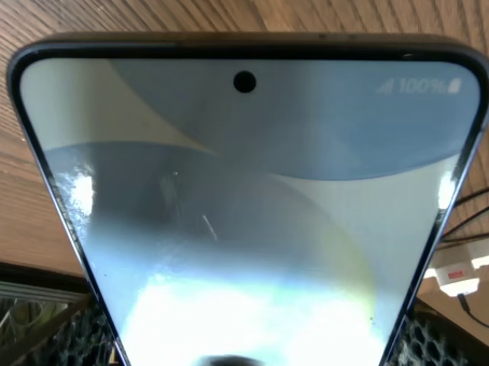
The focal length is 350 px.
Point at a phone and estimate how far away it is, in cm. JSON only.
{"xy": [254, 155], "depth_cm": 6.0}
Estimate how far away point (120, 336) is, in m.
0.092
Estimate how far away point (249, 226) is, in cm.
6.9
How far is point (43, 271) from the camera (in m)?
0.395
